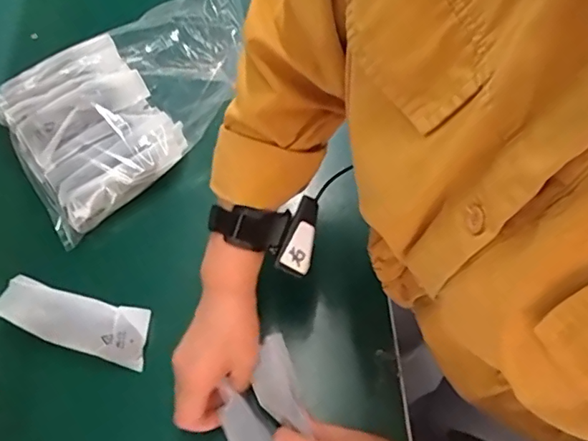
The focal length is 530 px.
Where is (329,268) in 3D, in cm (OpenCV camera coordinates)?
(3.7, 5.0, 55.5)

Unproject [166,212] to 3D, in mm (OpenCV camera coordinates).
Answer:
(-161, -9, 669)

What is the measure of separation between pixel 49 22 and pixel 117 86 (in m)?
0.61

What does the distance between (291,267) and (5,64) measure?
929 millimetres

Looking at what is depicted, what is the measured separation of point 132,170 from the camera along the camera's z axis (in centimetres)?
59.9

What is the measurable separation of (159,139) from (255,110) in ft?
0.76

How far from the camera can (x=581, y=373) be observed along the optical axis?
216 mm

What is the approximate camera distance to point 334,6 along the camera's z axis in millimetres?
331

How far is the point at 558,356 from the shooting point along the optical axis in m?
0.22

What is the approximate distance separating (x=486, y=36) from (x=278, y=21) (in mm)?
209

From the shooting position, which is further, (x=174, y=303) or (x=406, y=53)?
(x=174, y=303)

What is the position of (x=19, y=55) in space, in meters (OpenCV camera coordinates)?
(-0.564, -0.339, 1.088)

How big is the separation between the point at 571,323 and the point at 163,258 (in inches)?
21.16

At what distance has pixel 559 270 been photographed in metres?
0.21

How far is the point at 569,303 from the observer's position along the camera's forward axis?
21.2 centimetres

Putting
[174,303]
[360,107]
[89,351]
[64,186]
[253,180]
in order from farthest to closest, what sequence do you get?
[174,303], [64,186], [89,351], [253,180], [360,107]

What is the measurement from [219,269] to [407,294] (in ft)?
0.55

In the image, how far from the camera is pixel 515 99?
20.6 centimetres

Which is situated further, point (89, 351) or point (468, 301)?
point (89, 351)

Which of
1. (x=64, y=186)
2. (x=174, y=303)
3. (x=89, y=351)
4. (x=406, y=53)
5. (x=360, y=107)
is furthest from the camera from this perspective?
(x=174, y=303)

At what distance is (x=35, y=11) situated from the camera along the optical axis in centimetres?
104.1

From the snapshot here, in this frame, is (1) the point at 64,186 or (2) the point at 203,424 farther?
(1) the point at 64,186

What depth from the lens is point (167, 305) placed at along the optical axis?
67.7 cm
